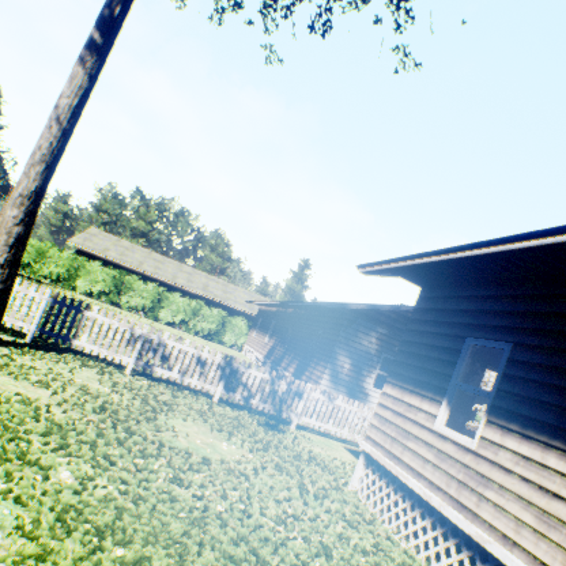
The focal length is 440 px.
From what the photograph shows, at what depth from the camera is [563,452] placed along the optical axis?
14.6ft

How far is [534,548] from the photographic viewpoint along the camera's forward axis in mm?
4270

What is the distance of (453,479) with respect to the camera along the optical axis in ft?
19.1

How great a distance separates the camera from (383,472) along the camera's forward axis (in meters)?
7.66

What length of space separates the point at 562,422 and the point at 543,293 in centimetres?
189

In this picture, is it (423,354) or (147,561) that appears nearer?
(147,561)

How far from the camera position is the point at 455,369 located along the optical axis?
6.83 meters

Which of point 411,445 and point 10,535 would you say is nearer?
point 10,535

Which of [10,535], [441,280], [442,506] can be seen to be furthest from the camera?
[441,280]

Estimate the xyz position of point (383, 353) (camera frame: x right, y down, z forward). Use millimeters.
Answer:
(4220, 3008, 17659)

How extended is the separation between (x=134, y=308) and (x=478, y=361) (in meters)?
32.6

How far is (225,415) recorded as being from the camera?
1090cm

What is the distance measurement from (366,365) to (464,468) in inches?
466

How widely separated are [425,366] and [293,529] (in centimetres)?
374

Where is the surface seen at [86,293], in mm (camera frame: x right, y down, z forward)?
(-15875, 1154, 36959)

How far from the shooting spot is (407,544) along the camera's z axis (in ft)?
20.4

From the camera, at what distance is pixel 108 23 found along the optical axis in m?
10.3

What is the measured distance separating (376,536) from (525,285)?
448 centimetres

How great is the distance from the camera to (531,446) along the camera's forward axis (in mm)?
4879

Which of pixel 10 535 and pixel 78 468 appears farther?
pixel 78 468

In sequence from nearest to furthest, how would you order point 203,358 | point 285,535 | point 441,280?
point 285,535 < point 441,280 < point 203,358

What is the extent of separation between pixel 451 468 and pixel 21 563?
528cm

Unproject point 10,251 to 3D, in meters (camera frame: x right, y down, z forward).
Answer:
(-5.70, -0.58, 9.78)
